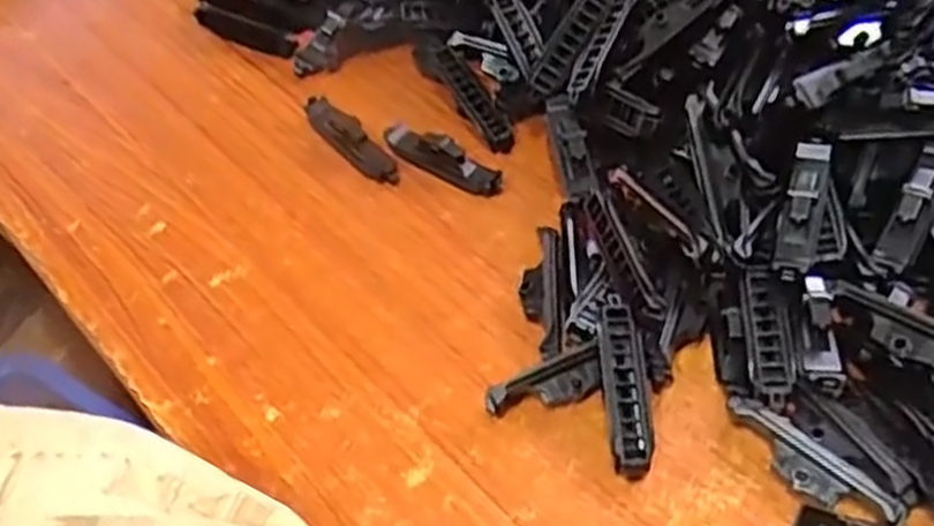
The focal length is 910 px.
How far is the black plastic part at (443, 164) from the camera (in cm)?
52.3
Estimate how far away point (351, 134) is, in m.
0.529
